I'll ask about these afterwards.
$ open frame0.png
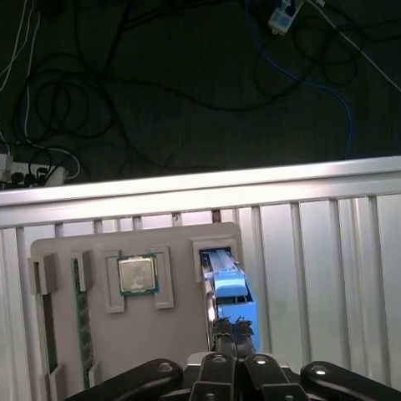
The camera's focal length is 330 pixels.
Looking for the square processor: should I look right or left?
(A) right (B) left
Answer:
(B) left
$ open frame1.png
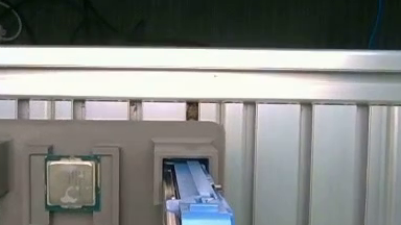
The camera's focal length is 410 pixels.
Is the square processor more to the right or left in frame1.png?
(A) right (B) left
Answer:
(B) left
